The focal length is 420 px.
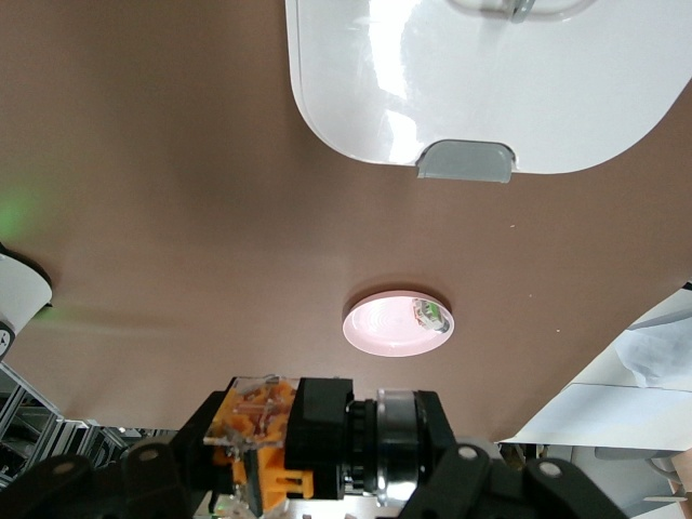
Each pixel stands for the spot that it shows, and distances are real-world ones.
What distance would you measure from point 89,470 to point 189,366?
80.7 centimetres

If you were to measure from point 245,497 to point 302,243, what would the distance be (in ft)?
1.51

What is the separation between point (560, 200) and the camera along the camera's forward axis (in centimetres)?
50.5

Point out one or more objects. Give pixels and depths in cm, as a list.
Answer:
- switch (325, 427): 11.9 cm

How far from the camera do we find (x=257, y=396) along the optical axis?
0.14 m

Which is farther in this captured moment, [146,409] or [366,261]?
[146,409]

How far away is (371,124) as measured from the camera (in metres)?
0.27

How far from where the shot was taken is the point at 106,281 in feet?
2.10

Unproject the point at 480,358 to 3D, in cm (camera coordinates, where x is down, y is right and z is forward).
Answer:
(18.1, 25.3, 80.5)

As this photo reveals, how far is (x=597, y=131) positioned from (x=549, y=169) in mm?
36

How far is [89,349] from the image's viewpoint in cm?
80.5

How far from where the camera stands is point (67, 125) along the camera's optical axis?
0.44m

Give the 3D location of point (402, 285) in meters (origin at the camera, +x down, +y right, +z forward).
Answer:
(0.033, 0.081, 0.638)

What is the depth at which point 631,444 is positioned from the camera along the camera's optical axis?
1209 millimetres

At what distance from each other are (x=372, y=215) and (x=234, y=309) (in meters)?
0.31

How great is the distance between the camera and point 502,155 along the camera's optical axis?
11.00 inches

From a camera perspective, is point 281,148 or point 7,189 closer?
point 281,148

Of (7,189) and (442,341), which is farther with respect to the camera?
(442,341)
